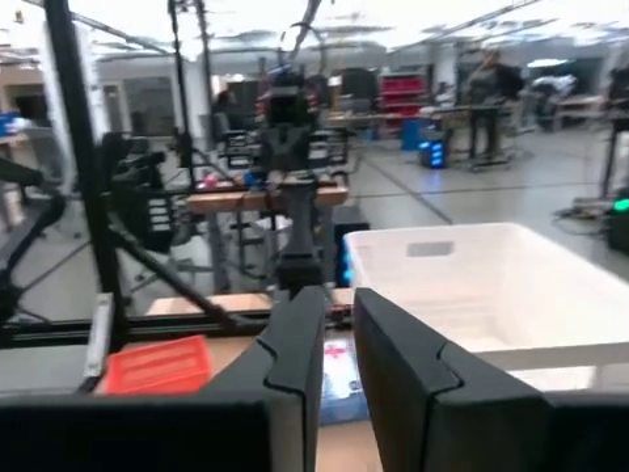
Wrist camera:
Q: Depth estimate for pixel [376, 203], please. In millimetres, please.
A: 4200 millimetres.
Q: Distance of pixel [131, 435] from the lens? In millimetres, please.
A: 35 millimetres.
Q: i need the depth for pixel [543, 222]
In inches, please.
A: 140.8 inches.
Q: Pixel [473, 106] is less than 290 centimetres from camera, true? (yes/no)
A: No.
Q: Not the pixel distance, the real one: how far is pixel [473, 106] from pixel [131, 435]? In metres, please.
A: 6.032 metres.
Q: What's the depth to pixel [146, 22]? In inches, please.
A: 154.6 inches.
